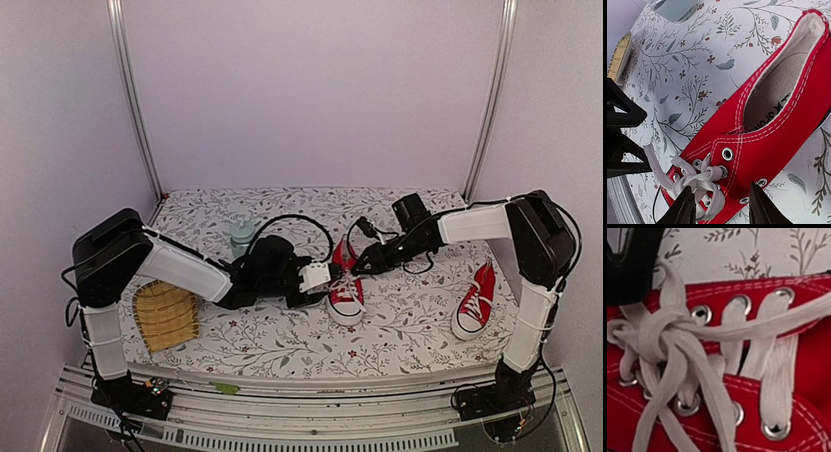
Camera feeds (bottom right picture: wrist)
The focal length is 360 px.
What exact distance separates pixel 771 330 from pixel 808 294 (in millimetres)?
19

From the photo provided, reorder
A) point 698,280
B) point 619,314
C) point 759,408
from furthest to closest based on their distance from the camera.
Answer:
point 698,280
point 619,314
point 759,408

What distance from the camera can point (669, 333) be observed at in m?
0.121

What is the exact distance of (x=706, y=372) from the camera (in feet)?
0.387

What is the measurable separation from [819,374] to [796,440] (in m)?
0.023

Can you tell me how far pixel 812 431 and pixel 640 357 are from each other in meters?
0.066

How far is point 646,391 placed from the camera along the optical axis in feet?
0.436

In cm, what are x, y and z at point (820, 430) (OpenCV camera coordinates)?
(3.2, 2.7, 10.7)

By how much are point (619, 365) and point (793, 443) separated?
73 millimetres

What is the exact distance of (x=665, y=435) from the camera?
0.126 metres

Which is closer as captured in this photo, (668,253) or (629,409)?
(629,409)

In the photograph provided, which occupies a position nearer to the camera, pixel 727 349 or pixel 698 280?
pixel 727 349

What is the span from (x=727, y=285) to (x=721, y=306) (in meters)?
0.010

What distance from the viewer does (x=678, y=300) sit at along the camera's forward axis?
0.424ft

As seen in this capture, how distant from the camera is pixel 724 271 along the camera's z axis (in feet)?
0.649

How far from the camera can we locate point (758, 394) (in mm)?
118

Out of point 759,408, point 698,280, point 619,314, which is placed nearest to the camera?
point 759,408

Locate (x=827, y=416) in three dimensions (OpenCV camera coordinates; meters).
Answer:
(0.034, 0.023, 0.109)

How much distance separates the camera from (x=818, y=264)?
0.177 meters

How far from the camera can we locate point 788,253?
18.7cm

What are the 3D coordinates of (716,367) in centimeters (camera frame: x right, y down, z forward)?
(-0.1, 1.0, 12.8)

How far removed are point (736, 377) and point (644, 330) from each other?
1.39 inches
